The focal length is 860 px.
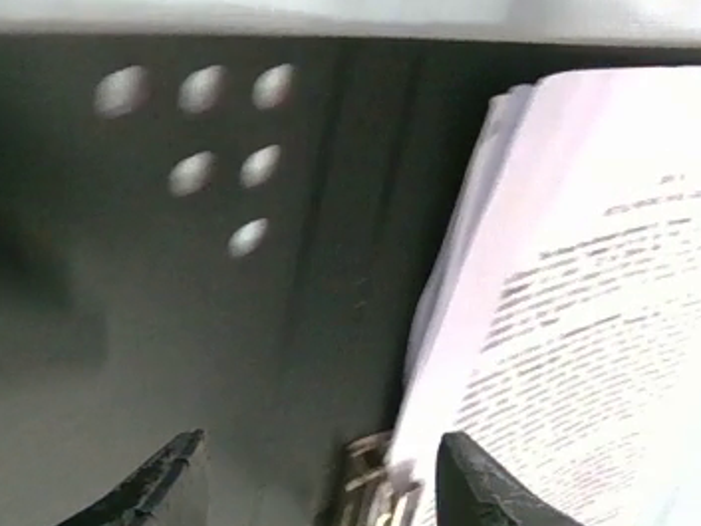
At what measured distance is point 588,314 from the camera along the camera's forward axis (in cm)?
27.8

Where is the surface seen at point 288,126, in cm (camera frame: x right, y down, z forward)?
(-1.1, -2.4, 15.7)

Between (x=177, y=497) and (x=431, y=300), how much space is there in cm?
10.9

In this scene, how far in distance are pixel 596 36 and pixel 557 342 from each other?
0.334 feet

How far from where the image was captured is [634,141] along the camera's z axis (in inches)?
9.40

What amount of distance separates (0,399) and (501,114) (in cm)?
12.0

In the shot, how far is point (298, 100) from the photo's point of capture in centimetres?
15.5

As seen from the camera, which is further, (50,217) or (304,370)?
(304,370)

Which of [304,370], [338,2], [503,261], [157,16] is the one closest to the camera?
[157,16]

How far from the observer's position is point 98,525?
96 millimetres

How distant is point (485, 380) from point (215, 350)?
10.6 centimetres

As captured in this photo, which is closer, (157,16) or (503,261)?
(157,16)

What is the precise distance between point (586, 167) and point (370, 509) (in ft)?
0.360

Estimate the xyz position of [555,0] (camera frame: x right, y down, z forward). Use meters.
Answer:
(0.044, -0.057, 0.193)

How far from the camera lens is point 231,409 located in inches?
7.14

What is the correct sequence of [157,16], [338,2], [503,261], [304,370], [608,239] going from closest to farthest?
[157,16]
[338,2]
[304,370]
[503,261]
[608,239]

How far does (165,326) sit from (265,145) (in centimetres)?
3.8

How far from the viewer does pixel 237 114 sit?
5.82 inches

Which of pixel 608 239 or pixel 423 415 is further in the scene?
pixel 608 239

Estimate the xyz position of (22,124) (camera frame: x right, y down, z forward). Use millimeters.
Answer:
(-47, -20, 122)

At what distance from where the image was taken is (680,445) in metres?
0.423

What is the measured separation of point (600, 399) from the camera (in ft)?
1.062

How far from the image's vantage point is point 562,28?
200 millimetres
